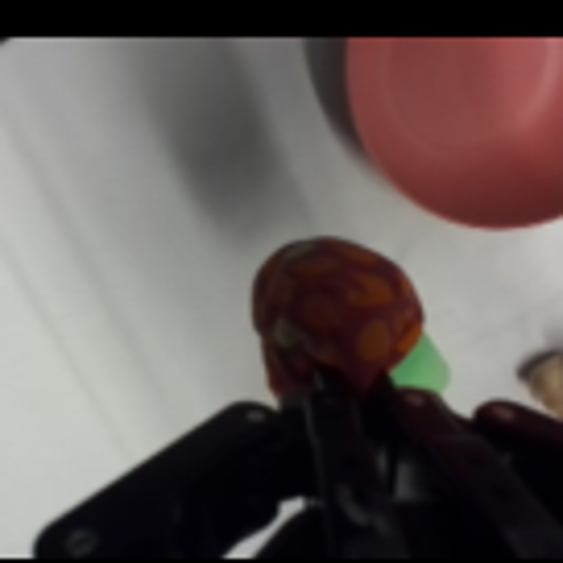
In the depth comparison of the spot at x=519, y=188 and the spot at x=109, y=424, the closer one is the spot at x=519, y=188.
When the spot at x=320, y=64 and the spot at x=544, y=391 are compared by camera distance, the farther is the spot at x=544, y=391.
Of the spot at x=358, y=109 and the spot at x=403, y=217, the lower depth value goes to the spot at x=358, y=109.
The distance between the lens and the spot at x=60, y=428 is 0.343 metres.
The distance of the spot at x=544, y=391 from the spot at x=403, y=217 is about 0.156 metres.
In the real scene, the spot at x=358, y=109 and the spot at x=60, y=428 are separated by 0.285 metres, point to point.
